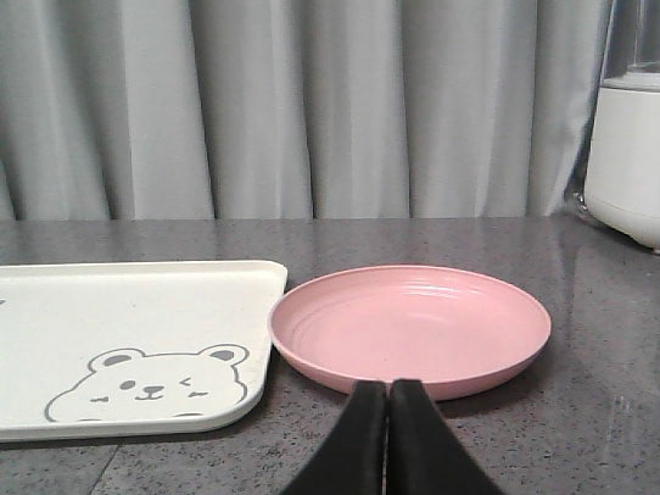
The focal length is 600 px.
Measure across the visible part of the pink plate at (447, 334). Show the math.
Real size ≈ 18.9 cm
Edges: (269, 320), (547, 342)
Size in pixels = √((547 − 269)² + (342 − 320)²) = 279 px
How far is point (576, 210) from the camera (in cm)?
78.8
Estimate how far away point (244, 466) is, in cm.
31.5
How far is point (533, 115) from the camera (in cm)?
77.4
